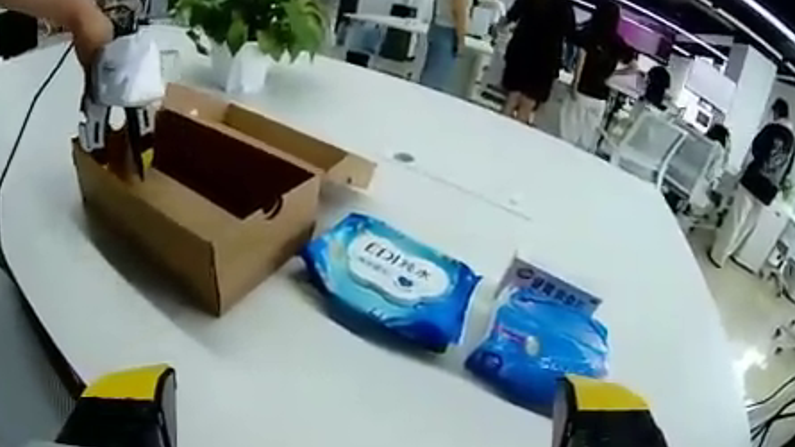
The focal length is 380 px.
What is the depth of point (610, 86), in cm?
228.3
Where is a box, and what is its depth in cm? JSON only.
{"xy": [220, 211], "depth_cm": 45.1}
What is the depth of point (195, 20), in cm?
71.0
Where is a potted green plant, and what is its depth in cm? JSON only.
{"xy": [252, 16], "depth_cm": 72.6}
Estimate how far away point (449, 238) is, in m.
0.503
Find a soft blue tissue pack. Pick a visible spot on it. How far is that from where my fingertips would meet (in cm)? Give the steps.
Where the fingertips would meet: at (395, 354), depth ≈ 12.8 cm
Soft blue tissue pack: at (379, 276), depth ≈ 36.4 cm
Forward = object depth - fingertip depth = 36.4 - 12.8 = 23.6 cm
Right of the fingertips ≈ 0.4 cm
Down from the fingertips ≈ 1.8 cm
Straight-line distance = √(forward² + right² + down²) = √(23.6² + 0.4² + 1.8²) = 23.7 cm
